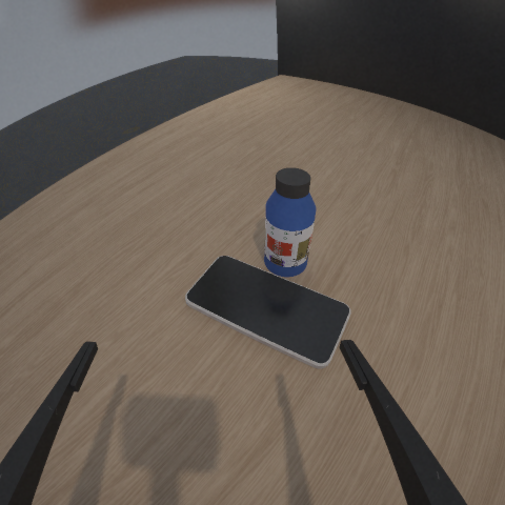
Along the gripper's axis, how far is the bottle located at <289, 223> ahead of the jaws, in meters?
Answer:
0.153 meters.
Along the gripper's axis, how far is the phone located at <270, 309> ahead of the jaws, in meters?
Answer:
0.135 meters.
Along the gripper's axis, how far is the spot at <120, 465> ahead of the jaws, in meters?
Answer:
0.015 meters.
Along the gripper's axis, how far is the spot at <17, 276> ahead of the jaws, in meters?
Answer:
0.206 meters.
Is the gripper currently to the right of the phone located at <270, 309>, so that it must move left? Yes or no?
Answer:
no
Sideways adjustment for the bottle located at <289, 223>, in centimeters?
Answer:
Estimate: 6.1 centimeters right.
